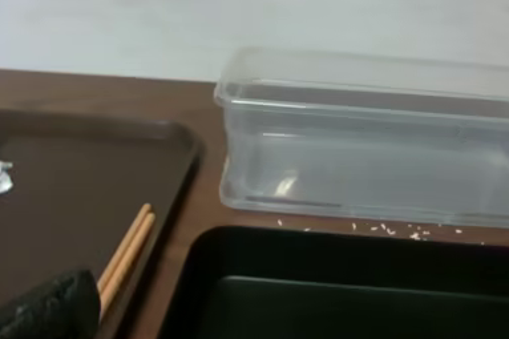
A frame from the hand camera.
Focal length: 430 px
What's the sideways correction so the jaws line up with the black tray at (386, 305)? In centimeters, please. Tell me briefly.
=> Approximately 5.7 cm to the right.
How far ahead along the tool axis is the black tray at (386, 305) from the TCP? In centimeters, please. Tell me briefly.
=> 15.4 cm forward.
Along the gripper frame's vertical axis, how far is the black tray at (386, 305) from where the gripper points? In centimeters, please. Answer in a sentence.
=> You'd move 15.4 cm down.
